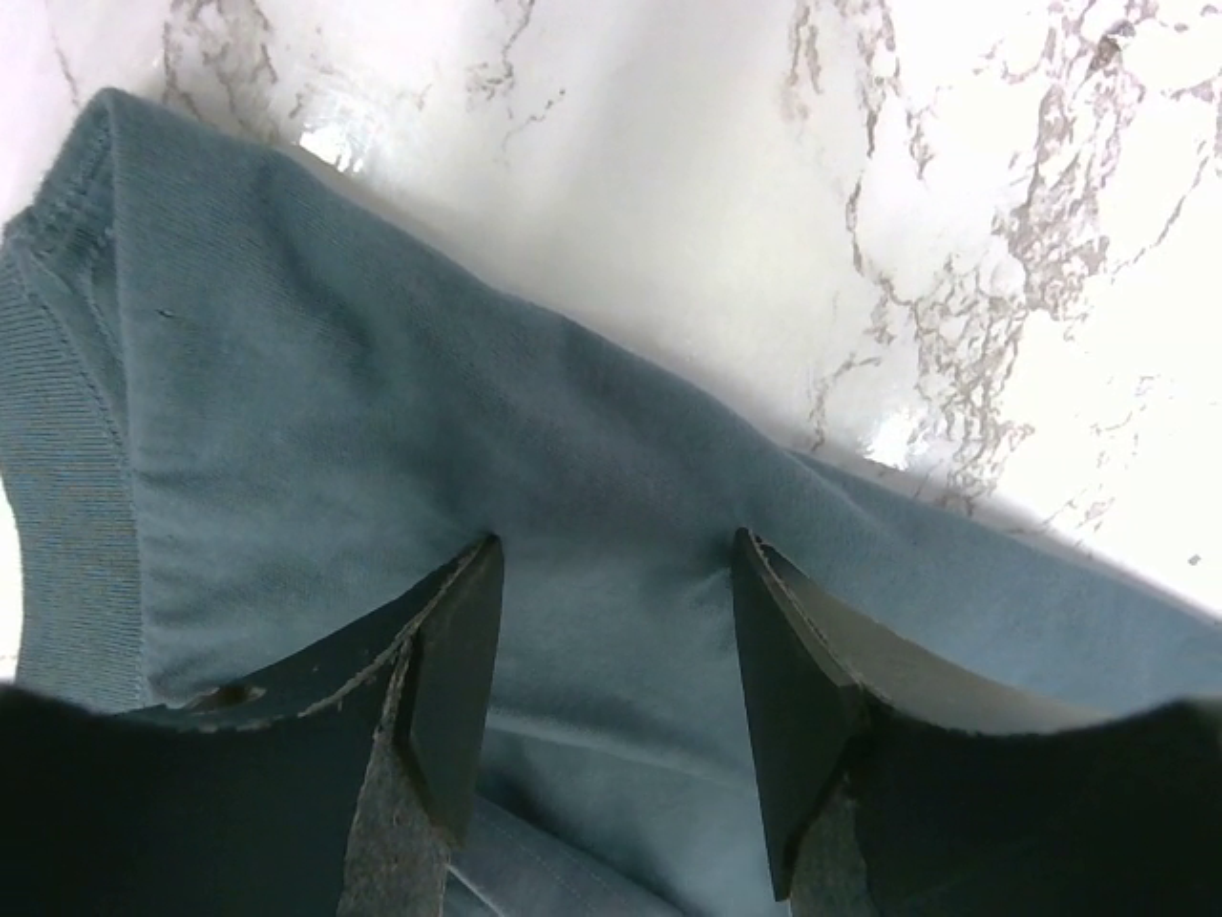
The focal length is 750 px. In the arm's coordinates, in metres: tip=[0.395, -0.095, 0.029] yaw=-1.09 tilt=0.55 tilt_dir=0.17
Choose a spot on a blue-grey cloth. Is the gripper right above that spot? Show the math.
Blue-grey cloth: pixel (270, 409)
Going straight down, the gripper lands at: (610, 546)
Offset right in the image ≈ -0.061 m
Offset up in the image ≈ 0.032 m
Image right, in the arm's axes = (cos(yaw), sin(yaw)) = (cos(-1.09), sin(-1.09)) = (0.462, -0.887)
Image up, in the arm's axes = (-sin(yaw), cos(yaw)) = (0.887, 0.462)
Move = offset right × image right + offset up × image up = -0.061 × (0.462, -0.887) + 0.032 × (0.887, 0.462) = (0.000, 0.069) m
Goal = tip + move = (0.395, -0.095) + (0.000, 0.069) = (0.395, -0.026) m
Distance to move = √(0.000² + 0.069²) = 0.069 m
Lined up (within 0.02 m)? 0.069 ≥ 0.02, so no
